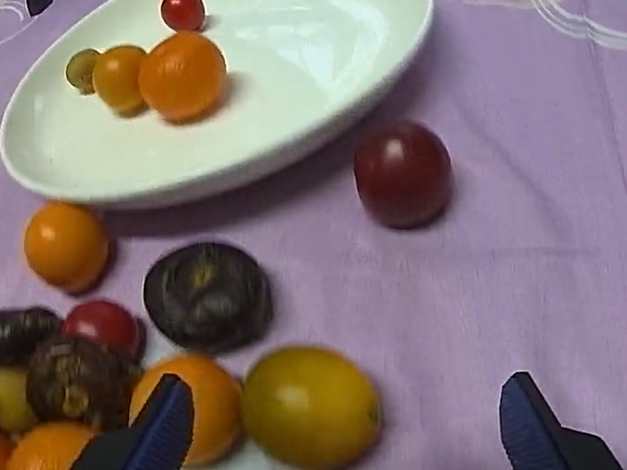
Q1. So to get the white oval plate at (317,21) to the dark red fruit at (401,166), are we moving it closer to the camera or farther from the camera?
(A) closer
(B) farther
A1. (A) closer

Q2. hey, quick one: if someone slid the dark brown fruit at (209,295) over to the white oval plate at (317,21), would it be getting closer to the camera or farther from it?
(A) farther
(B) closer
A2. (A) farther

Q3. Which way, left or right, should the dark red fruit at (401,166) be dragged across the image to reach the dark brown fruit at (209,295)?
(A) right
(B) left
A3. (B) left

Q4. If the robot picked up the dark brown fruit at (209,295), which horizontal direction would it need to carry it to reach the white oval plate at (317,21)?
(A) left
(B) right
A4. (B) right

